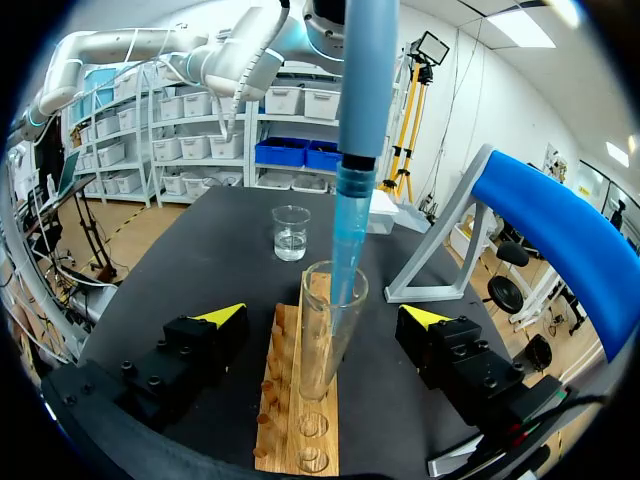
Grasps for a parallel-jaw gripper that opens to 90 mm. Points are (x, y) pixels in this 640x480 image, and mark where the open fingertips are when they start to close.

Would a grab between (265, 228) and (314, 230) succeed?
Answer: Yes

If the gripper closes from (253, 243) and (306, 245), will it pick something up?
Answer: No

